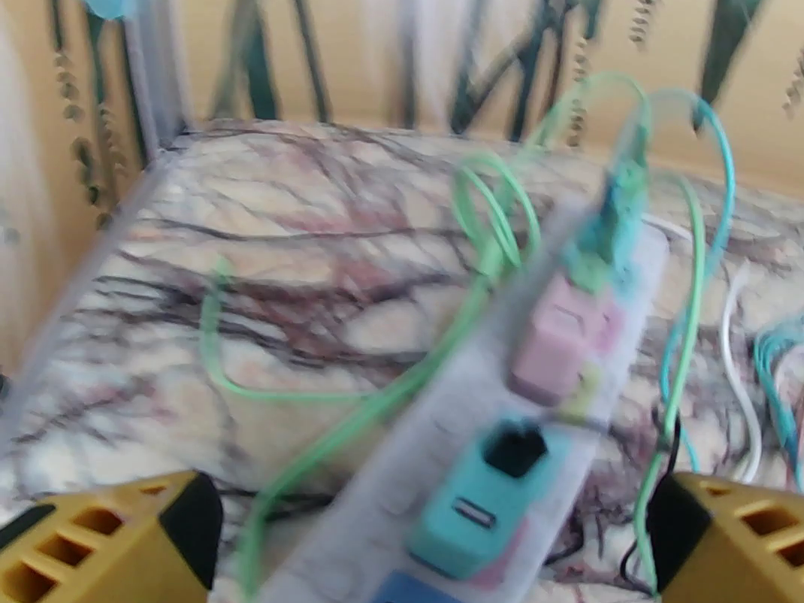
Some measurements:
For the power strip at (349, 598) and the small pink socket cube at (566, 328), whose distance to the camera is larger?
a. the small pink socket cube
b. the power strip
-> a.
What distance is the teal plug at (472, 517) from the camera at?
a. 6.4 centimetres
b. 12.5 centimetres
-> b.
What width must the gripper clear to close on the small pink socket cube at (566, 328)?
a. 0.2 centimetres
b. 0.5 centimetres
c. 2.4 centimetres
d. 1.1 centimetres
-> c.
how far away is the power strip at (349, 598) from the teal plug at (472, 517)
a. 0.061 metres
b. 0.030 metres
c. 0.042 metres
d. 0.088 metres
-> a.
